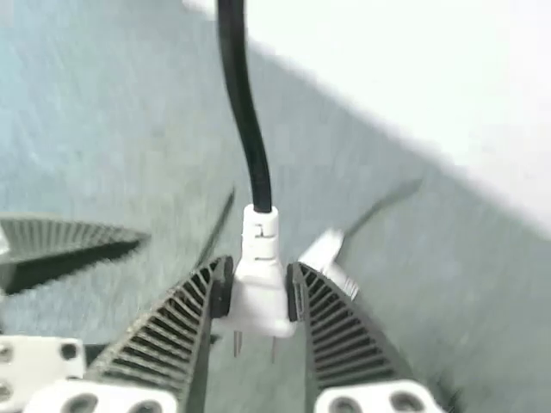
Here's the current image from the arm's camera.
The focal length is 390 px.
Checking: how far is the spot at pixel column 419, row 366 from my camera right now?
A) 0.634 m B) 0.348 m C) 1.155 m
B)
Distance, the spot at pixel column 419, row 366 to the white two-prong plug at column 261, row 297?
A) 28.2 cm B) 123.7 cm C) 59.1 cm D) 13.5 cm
A)
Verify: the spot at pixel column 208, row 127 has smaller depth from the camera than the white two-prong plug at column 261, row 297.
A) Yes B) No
B)
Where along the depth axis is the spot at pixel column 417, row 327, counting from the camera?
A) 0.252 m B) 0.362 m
B)
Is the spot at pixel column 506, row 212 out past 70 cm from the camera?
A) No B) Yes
A)
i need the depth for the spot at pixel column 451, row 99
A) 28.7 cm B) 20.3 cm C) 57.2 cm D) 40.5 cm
D)
